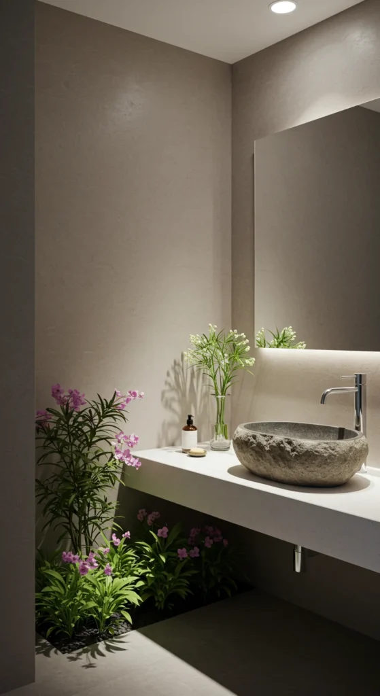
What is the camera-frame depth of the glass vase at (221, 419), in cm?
297.7
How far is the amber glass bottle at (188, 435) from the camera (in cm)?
291.8
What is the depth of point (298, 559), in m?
2.38
